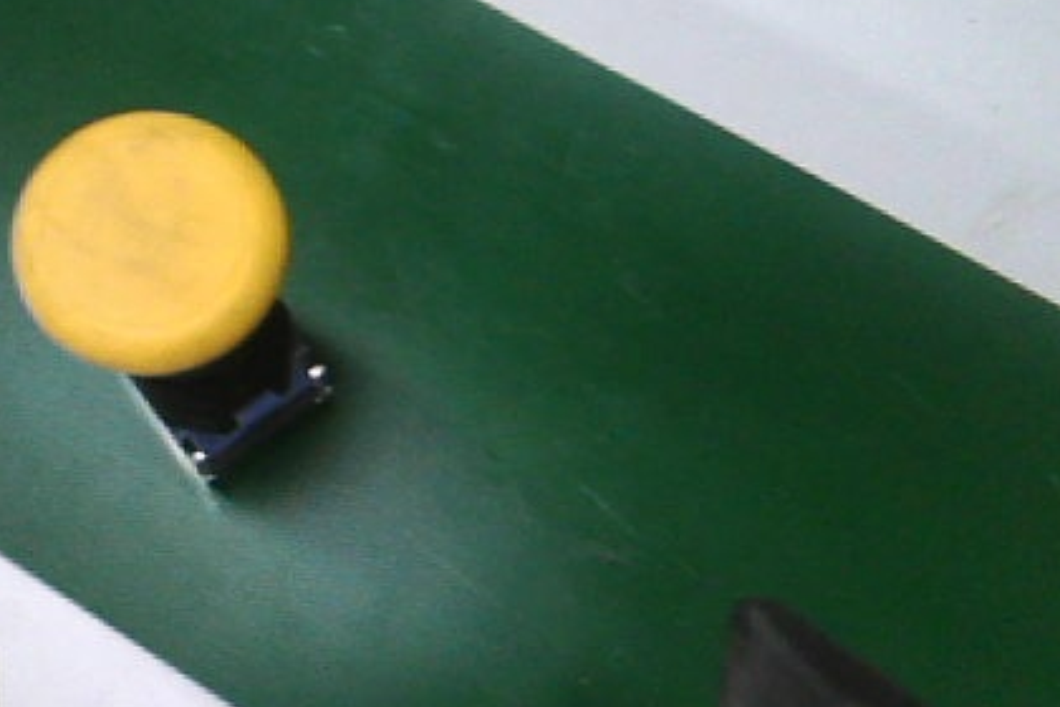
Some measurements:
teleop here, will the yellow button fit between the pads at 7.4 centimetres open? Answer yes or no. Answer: yes
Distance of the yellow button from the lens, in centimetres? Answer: 15.2 centimetres
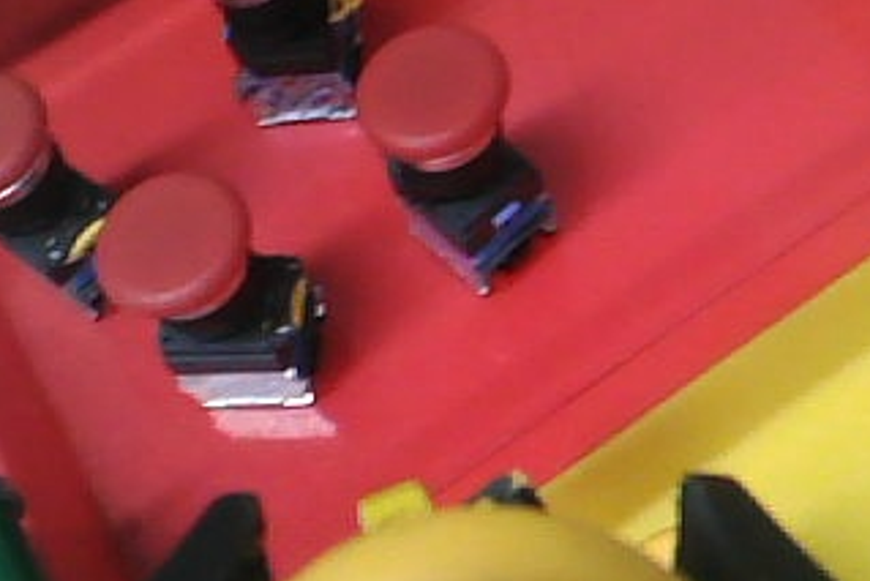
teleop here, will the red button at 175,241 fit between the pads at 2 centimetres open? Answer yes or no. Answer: no
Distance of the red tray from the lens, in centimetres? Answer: 40.5 centimetres
